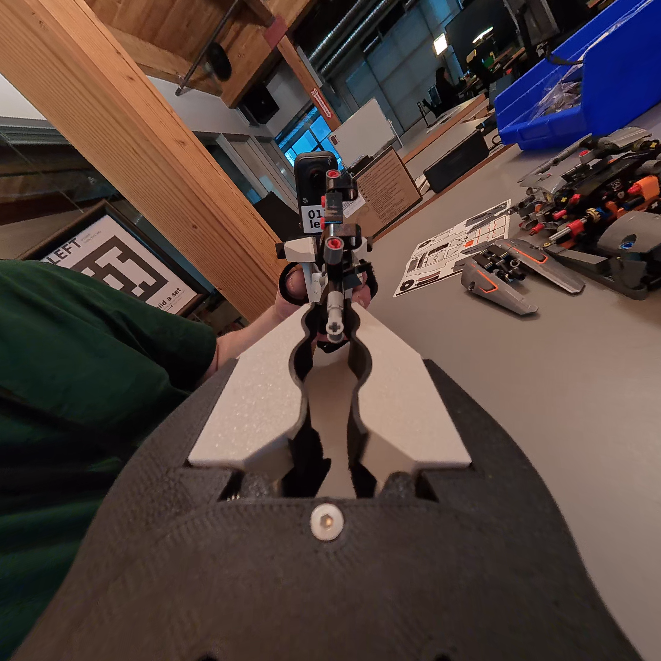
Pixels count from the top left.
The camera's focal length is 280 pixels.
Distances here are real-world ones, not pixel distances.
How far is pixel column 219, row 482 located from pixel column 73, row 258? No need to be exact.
~0.82m.
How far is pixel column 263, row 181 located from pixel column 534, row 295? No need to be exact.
~5.23m.
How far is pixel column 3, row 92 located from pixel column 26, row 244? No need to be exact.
~1.07m.
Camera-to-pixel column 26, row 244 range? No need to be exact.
~2.31m.
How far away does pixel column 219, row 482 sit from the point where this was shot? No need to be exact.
~0.06m.
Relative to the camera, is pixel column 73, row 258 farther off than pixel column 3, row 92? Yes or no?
No.
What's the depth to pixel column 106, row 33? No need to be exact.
~0.61m.
